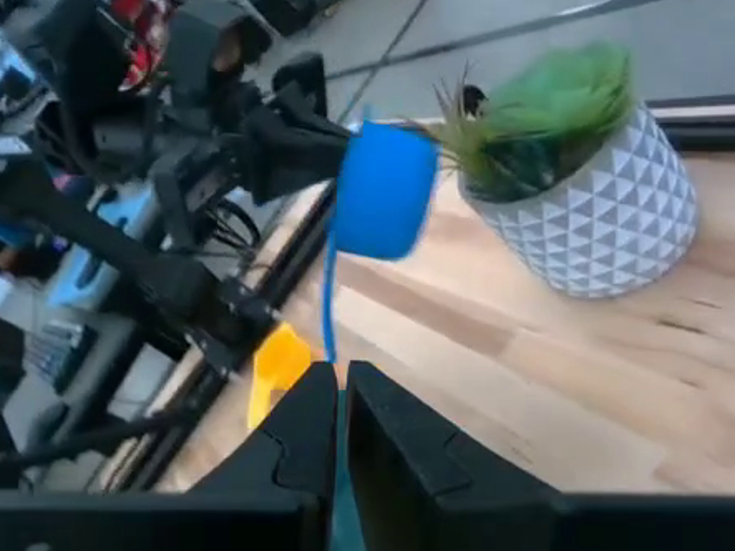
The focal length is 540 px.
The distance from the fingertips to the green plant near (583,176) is 308 mm.
